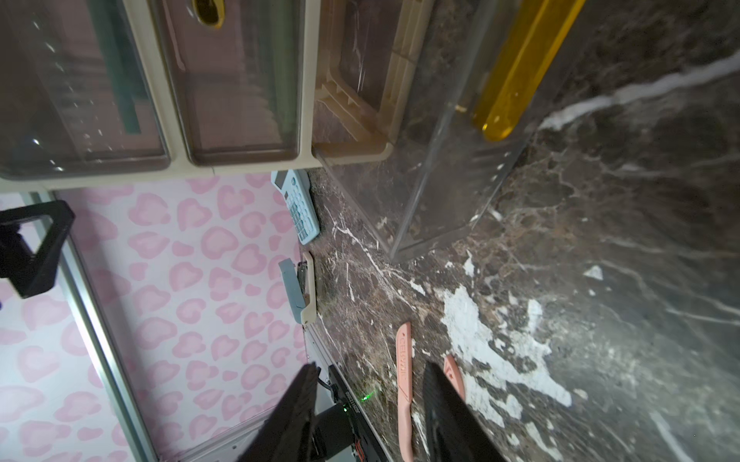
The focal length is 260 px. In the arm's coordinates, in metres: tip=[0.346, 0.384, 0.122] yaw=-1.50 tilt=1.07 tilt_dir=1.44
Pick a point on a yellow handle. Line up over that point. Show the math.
Yellow handle: at (545, 18)
Spot straight below the gripper: (537, 300)
Gap right in the image ≈ 0.018 m
Gap up in the image ≈ 0.108 m
Image right, in the arm's axes = (cos(yaw), sin(yaw)) = (cos(-1.50), sin(-1.50)) = (0.071, -0.997)
Image up, in the arm's axes = (-sin(yaw), cos(yaw)) = (0.997, 0.071)
Move = gap right × image right + gap up × image up = 0.018 × (0.071, -0.997) + 0.108 × (0.997, 0.071) = (0.109, -0.010) m
Goal = tip + move = (0.346, 0.384) + (0.109, -0.010) = (0.455, 0.374) m
Distance to move = √(0.109² + (-0.010)²) = 0.109 m
Lined up before moving (within 0.02 m)? 0.109 ≥ 0.02, so no
